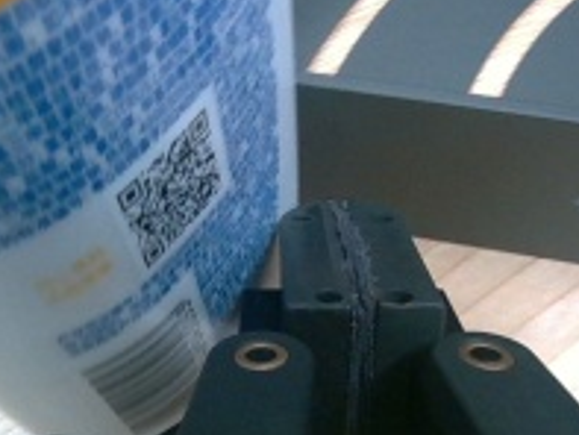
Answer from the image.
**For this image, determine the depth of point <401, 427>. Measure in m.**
Somewhere near 0.081 metres.

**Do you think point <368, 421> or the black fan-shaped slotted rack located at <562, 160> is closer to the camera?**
Point <368, 421> is closer to the camera.

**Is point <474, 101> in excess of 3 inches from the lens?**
yes

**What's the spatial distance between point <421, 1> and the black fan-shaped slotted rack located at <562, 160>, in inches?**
Around 3.5 inches, point to point.

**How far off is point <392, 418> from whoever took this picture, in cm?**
Point <392, 418> sits about 8.0 centimetres away.

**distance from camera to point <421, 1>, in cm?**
Close to 18.1 centimetres.

